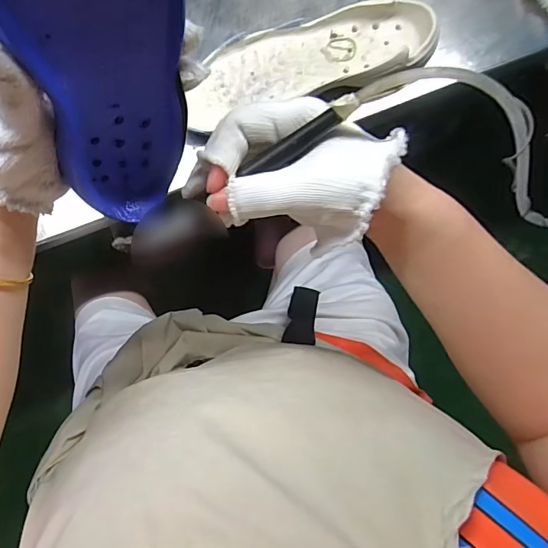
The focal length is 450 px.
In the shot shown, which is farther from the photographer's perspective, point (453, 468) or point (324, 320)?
point (324, 320)

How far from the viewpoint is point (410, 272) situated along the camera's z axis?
306 mm

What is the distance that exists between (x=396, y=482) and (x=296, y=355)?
11.8cm

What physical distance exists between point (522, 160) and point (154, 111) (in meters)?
0.242

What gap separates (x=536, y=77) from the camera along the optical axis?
29.75 inches

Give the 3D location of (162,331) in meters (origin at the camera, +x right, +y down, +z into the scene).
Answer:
(-0.118, 0.060, 0.452)

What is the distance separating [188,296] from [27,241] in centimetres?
67.2

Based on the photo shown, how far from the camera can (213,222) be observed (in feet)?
3.032

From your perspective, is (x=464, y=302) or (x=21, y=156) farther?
(x=464, y=302)

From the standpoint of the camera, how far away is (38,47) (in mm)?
183

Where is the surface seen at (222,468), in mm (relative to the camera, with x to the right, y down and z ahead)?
(-25, 89, 205)

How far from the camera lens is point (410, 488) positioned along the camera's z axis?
21.2cm

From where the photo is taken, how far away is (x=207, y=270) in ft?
3.122

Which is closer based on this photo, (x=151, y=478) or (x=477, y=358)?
(x=151, y=478)

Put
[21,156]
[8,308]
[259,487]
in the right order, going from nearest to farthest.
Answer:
[259,487] < [21,156] < [8,308]

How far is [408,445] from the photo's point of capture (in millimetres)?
236

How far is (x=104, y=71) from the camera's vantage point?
21.8 centimetres

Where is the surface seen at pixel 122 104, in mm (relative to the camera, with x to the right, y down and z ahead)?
(-87, -96, 243)

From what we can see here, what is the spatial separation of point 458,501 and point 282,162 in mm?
181

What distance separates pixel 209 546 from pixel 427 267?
202 mm

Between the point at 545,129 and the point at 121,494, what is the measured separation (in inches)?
32.28

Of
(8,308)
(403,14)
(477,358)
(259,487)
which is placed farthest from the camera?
(403,14)

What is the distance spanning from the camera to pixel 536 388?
1.009 ft
